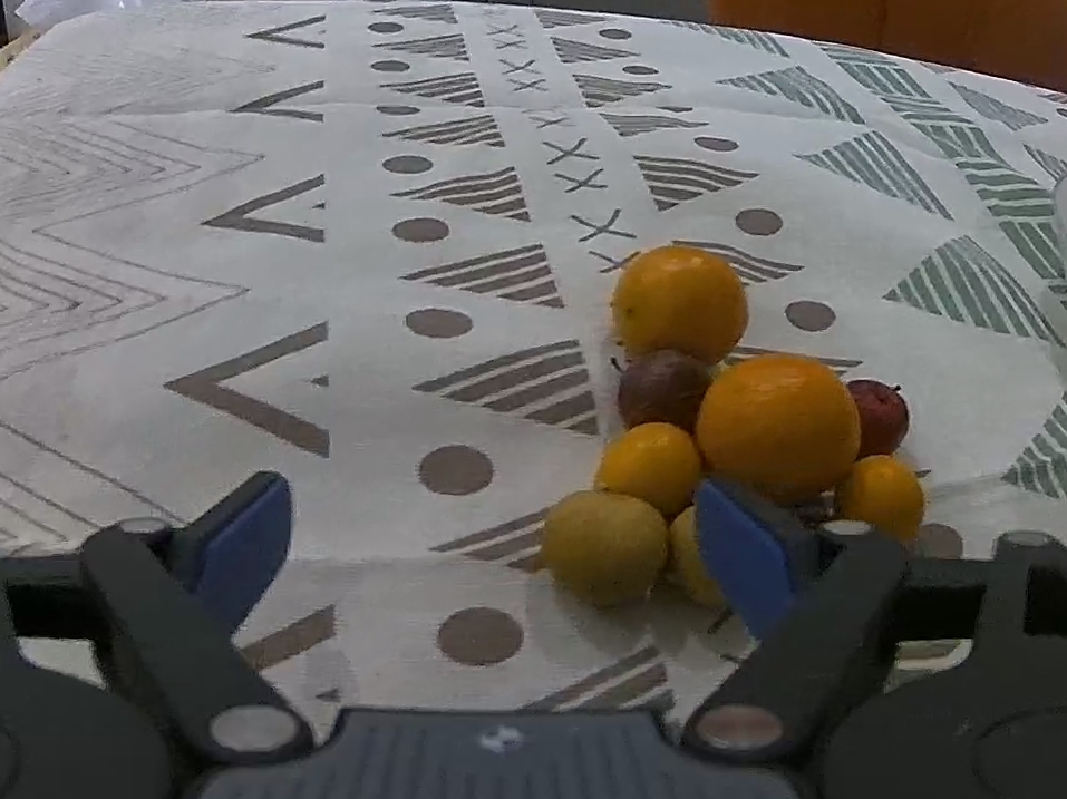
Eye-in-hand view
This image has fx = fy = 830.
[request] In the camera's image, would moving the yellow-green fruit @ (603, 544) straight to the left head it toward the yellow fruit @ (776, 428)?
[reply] No
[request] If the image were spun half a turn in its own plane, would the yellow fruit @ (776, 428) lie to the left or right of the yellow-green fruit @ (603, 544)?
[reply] Left
